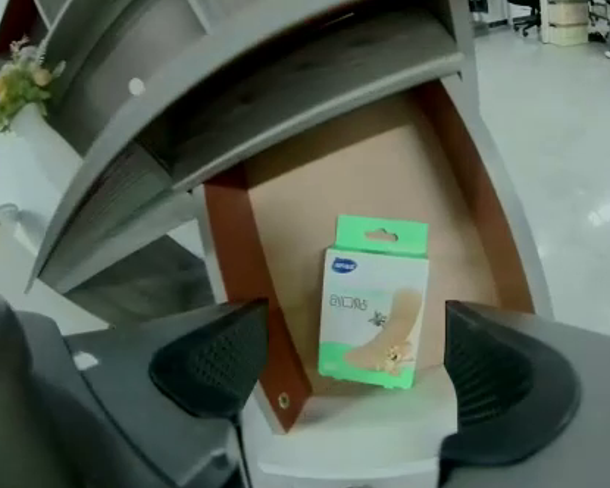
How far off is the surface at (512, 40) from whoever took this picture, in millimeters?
Roughly 1064 mm from the viewpoint.

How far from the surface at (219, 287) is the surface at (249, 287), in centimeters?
The distance is about 2.2 cm.

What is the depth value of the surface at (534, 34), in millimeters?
878 mm or so.

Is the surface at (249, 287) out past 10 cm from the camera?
Yes.

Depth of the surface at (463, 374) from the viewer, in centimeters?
The depth is 6.4 cm.

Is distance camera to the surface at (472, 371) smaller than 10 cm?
Yes.

